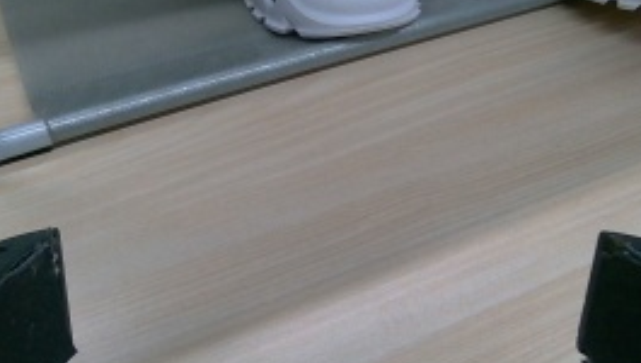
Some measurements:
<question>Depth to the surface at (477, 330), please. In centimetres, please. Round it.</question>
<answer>18 centimetres</answer>
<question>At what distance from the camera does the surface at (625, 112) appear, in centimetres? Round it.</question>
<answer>26 centimetres</answer>
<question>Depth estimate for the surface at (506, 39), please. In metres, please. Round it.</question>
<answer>0.29 metres</answer>
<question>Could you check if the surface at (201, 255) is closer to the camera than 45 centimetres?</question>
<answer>yes</answer>
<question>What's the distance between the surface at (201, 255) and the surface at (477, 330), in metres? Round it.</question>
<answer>0.10 metres</answer>
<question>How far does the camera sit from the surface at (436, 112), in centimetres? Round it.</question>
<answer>24 centimetres</answer>
